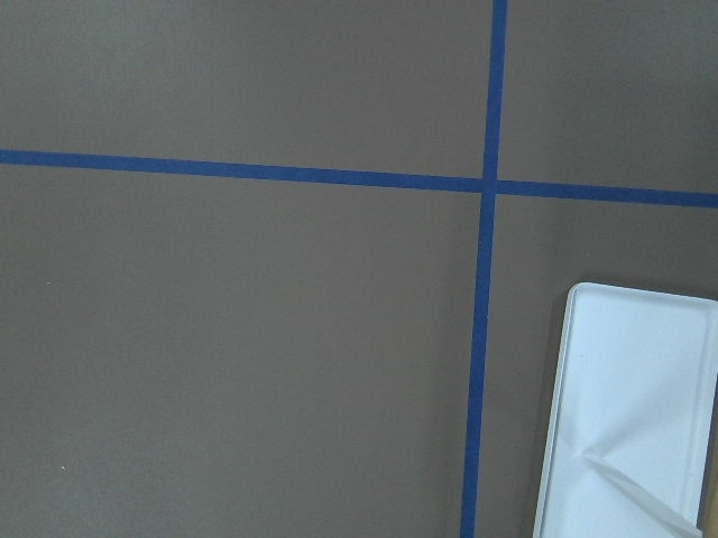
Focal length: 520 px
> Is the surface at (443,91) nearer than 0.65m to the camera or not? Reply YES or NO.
YES
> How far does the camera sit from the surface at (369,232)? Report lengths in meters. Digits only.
0.367
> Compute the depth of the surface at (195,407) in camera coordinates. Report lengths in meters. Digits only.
0.369
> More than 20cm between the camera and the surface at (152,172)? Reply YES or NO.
YES
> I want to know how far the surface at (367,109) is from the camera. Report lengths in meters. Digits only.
0.368
